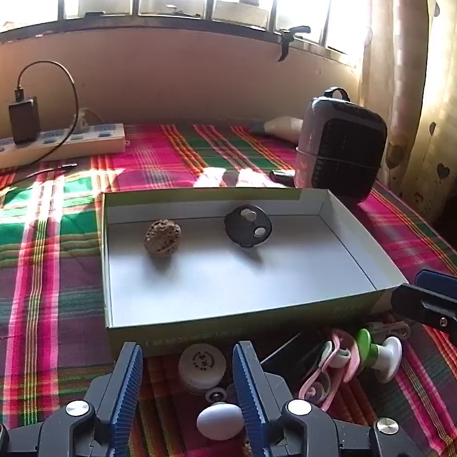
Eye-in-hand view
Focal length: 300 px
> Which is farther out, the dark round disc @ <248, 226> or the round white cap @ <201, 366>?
That's the dark round disc.
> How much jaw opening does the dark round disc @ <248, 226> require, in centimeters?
Approximately 4.2 centimeters.
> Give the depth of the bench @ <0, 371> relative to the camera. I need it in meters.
0.163 meters or so.
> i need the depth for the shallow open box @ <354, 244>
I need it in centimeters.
Roughly 27.2 centimeters from the viewpoint.
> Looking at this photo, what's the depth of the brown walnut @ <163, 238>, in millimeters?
Maybe 233 millimeters.
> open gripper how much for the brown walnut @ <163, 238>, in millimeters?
Best guess: 28 millimeters.
